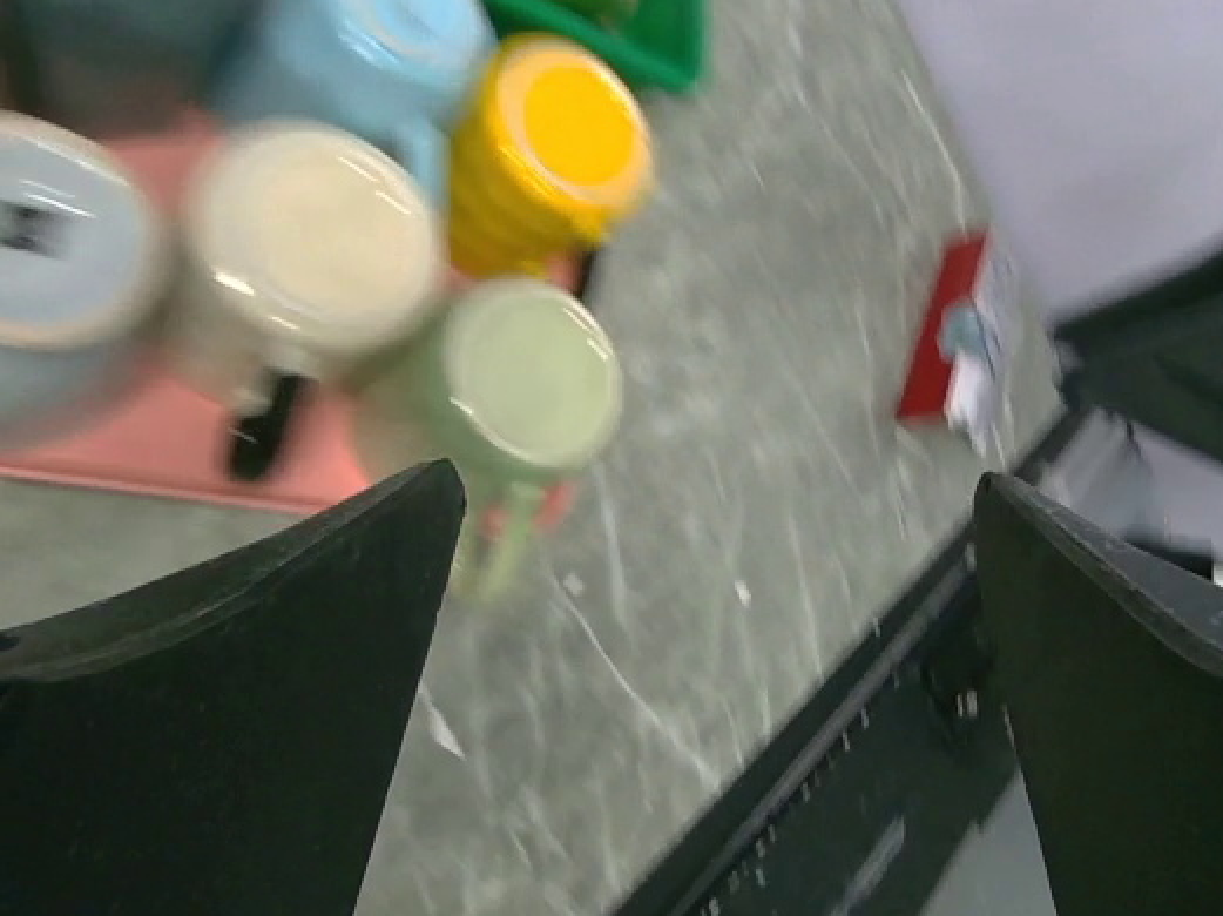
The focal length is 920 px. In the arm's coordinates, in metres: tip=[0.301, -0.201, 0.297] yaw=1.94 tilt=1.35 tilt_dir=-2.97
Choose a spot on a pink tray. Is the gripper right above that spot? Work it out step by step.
Pink tray: pixel (158, 445)
Going straight down, the gripper lands at: (251, 631)
Gap right in the image ~ -0.045 m
Gap up in the image ~ 0.063 m
Image right, in the arm's axes = (cos(yaw), sin(yaw)) = (cos(1.94), sin(1.94)) = (-0.361, 0.933)
Image up, in the arm's axes = (-sin(yaw), cos(yaw)) = (-0.933, -0.361)
Move = gap right * image right + gap up * image up = -0.045 * (-0.361, 0.933) + 0.063 * (-0.933, -0.361) = (-0.043, -0.065) m
Goal = tip + move = (0.301, -0.201) + (-0.043, -0.065) = (0.258, -0.266) m
Distance to move = sqrt((-0.043)**2 + (-0.065)**2) = 0.078 m
Lined up (within 0.02 m)? 0.078 >= 0.02, so no
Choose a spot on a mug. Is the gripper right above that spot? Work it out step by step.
Mug: pixel (367, 43)
Going straight down, the gripper lands at: (251, 631)
Gap right in the image ~ -0.031 m, after correcting for the viewing angle (in raw pixels, the point is right of the landing spot)
Gap up in the image ~ 0.181 m
Image right, in the arm's axes = (cos(yaw), sin(yaw)) = (cos(1.94), sin(1.94)) = (-0.361, 0.933)
Image up, in the arm's axes = (-sin(yaw), cos(yaw)) = (-0.933, -0.361)
Move = gap right * image right + gap up * image up = -0.031 * (-0.361, 0.933) + 0.181 * (-0.933, -0.361) = (-0.158, -0.094) m
Goal = tip + move = (0.301, -0.201) + (-0.158, -0.094) = (0.143, -0.295) m
Distance to move = sqrt((-0.158)**2 + (-0.094)**2) = 0.184 m
Lined up (within 0.02 m)? 0.184 >= 0.02, so no
